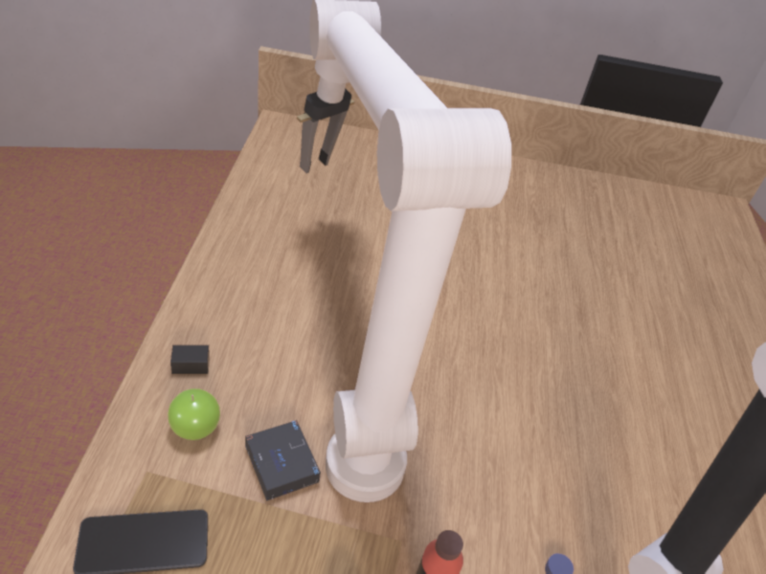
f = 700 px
From the viewpoint of this photo, the box near (x=281, y=459) is 942 millimetres away.
Taking depth into account, the bottle near (x=442, y=555) and the box near (x=281, y=459) are 267 millimetres apart.
The distance from the camera to the bottle near (x=442, y=555) is 779 millimetres.
Between the phone near (x=142, y=542) and the block near (x=190, y=360), the distance is 274 millimetres.
In the real scene, the surface at (x=708, y=555) and the surface at (x=424, y=406) are separated by 482 millimetres, point to point.
The block near (x=190, y=360) is at a depth of 1038 millimetres.
Relative to the camera, the surface at (x=424, y=406) sits at a depth of 1071 millimetres.
Along the camera's viewing axis, the phone near (x=142, y=542) is 856 millimetres out.
